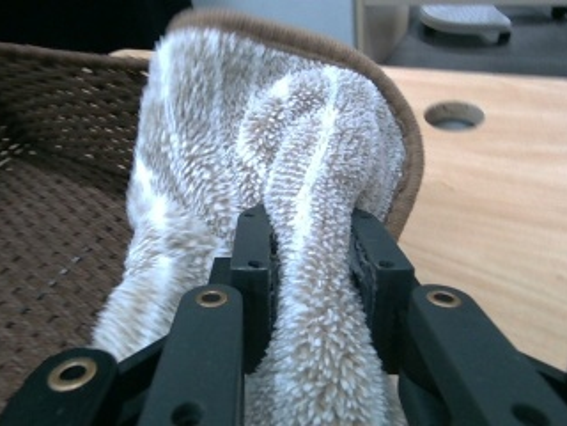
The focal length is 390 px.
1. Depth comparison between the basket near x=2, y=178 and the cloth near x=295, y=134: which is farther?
basket
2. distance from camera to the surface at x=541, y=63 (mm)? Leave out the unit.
1519
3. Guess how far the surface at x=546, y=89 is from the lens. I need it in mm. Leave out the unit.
356
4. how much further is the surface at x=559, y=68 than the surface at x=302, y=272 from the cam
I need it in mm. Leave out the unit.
1386
